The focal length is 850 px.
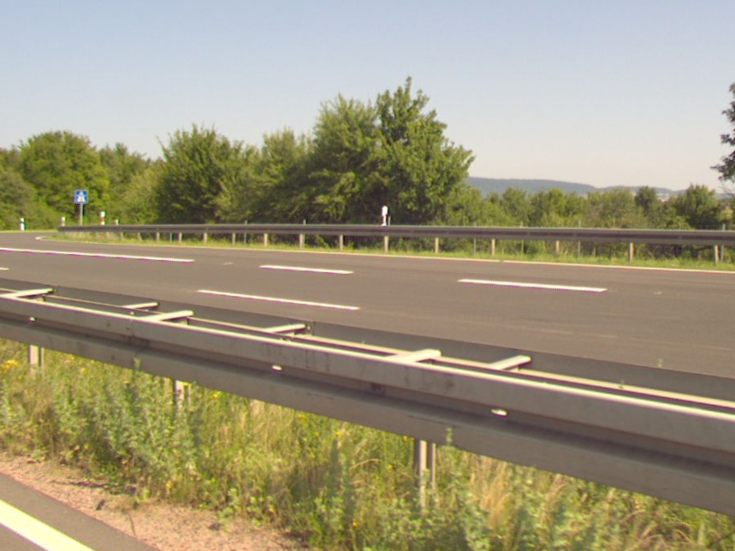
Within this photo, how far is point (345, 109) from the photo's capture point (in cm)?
3102

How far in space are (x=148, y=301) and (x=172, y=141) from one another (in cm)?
3300

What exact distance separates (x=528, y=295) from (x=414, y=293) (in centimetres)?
192

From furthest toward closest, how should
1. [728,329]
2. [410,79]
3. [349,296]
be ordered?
[410,79], [349,296], [728,329]

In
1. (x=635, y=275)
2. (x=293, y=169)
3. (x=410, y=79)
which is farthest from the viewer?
(x=293, y=169)

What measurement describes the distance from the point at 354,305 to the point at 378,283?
269cm

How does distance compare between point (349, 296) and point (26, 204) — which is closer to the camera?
point (349, 296)

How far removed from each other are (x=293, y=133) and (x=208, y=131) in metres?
9.45

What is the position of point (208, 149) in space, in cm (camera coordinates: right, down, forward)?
(-778, -606, 4242)

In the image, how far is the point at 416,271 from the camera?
17660 millimetres

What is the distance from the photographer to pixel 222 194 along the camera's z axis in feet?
136

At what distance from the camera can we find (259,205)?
3541 cm

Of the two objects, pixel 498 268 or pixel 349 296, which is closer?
pixel 349 296

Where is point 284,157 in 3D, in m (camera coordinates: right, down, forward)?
(-3.38, -4.76, 35.27)

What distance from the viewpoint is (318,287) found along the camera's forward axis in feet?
51.3

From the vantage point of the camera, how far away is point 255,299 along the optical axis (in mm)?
14209

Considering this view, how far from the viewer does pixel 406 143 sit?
31417 millimetres

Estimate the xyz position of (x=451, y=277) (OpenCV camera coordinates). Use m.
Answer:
(1.60, 0.03, 16.22)

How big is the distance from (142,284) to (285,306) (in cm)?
482

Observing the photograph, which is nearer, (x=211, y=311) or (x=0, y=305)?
(x=0, y=305)

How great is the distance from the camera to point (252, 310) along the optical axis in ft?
42.7

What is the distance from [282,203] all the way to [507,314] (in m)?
23.0

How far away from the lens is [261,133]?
36734 millimetres
